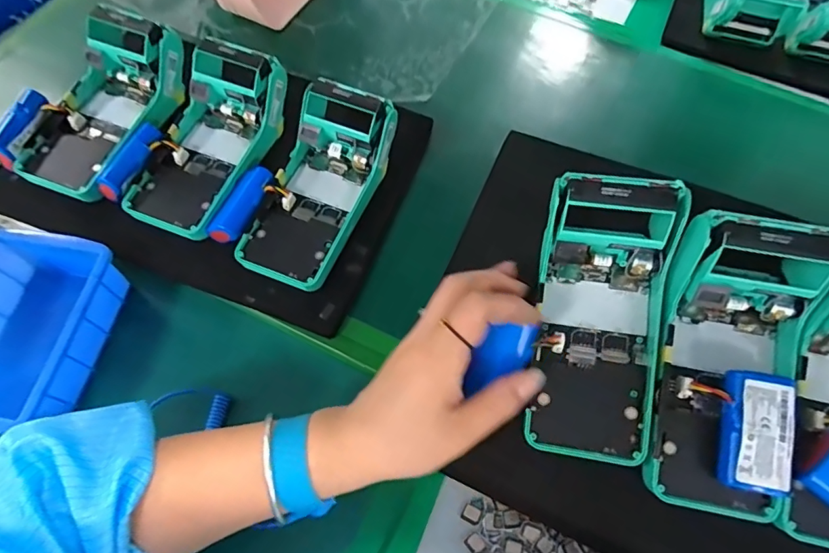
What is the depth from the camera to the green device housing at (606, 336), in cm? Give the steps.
Edges: (625, 177), (574, 457)
True span across the view ~ 17.9 cm
Apparent span = sqrt((625 - 574)**2 + (457 - 177)**2) = 285 px
Focal length ~ 460 px
Depth = focal length * true span / apparent span = 460 * 17.9 / 285 = 28.9 cm
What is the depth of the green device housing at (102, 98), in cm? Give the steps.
Edges: (152, 21), (61, 194)
True span across the view ~ 17.5 cm
Apparent span = sqrt((152 - 61)**2 + (194 - 21)**2) = 195 px
Depth = focal length * true span / apparent span = 460 * 17.5 / 195 = 41.3 cm
